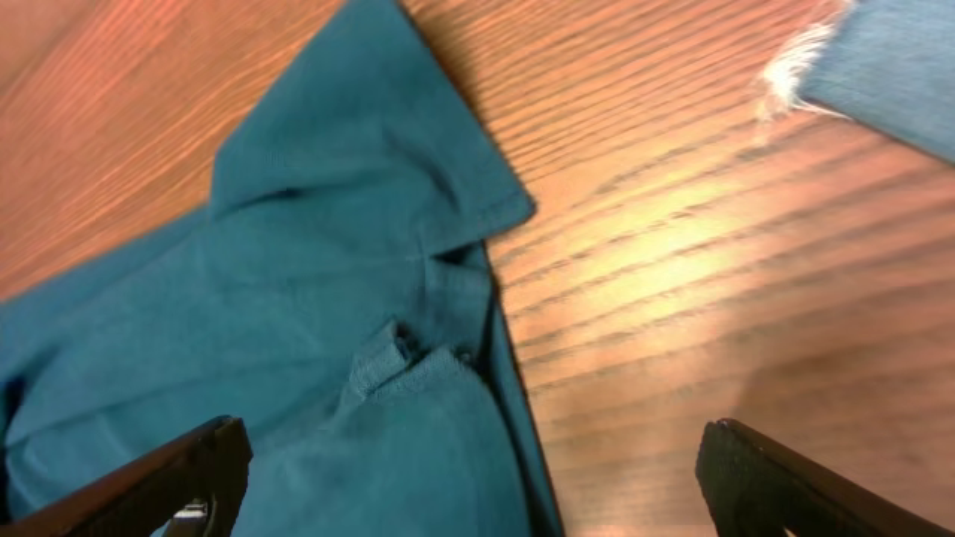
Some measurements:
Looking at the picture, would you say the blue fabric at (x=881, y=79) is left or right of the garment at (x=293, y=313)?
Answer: Right
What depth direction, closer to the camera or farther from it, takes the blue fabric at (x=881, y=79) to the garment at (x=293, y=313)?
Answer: Farther
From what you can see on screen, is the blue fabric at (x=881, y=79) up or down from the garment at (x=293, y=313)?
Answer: Up
